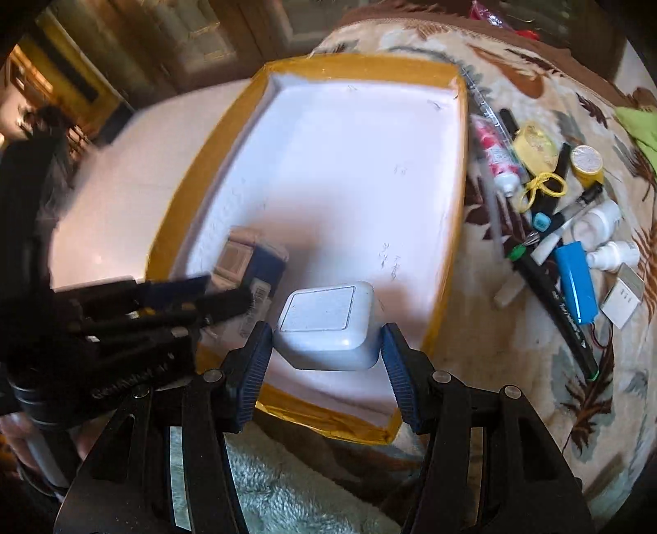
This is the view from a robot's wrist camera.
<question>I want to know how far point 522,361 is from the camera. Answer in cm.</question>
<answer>Somewhere near 13.2 centimetres.</answer>
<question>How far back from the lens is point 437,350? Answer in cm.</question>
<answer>Looks like 15.3 centimetres.</answer>
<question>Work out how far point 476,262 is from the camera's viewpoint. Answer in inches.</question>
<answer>Its depth is about 6.4 inches.</answer>
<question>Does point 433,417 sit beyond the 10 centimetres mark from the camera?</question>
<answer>Nope</answer>
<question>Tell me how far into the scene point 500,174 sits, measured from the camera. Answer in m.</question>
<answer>About 0.162 metres from the camera.</answer>
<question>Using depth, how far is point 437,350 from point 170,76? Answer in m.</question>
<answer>Roughly 2.070 metres.</answer>
